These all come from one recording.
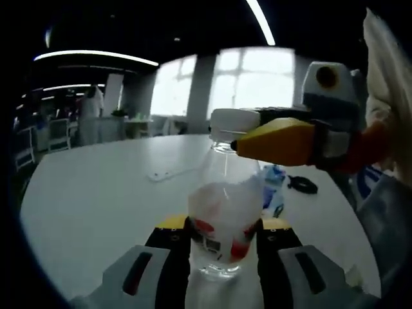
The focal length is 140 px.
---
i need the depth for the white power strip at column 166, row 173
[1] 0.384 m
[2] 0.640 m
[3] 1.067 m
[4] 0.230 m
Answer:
[1]
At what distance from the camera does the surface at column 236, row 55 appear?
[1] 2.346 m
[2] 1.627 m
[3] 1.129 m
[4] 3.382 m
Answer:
[1]
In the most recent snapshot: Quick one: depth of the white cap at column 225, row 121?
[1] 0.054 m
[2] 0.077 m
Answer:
[2]
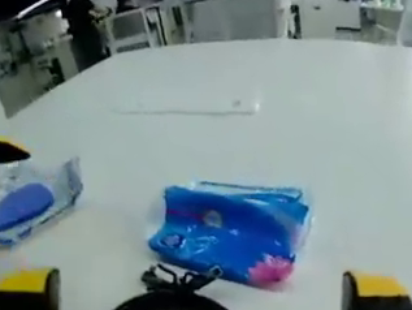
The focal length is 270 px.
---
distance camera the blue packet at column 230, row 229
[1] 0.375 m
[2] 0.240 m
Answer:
[2]
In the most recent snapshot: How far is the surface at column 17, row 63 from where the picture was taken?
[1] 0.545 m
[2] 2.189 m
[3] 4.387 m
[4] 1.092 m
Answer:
[3]
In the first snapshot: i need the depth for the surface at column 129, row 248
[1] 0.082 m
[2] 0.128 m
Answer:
[2]
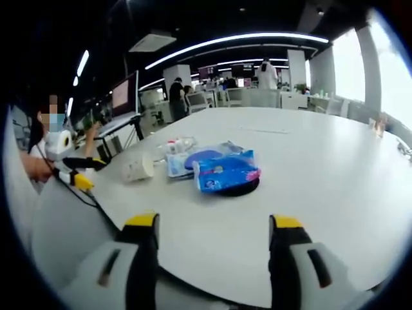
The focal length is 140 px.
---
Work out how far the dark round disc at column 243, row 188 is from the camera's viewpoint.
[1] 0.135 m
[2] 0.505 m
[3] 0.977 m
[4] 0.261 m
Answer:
[4]
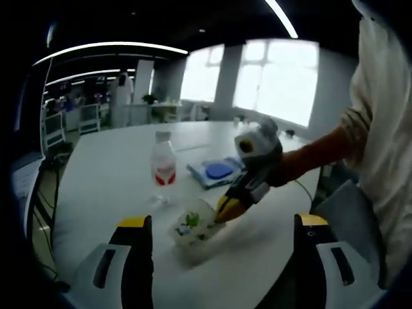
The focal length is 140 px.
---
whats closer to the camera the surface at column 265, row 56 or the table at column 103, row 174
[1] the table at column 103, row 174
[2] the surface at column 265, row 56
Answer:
[1]
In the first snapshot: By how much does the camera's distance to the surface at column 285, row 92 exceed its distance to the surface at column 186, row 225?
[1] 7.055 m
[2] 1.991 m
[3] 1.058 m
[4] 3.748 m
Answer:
[2]
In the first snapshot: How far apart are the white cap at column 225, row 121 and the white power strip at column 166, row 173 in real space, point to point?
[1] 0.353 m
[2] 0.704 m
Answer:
[1]
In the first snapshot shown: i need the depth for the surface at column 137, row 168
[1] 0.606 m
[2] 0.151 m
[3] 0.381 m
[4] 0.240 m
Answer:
[3]
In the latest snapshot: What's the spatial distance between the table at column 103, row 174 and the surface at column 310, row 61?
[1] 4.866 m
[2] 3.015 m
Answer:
[2]
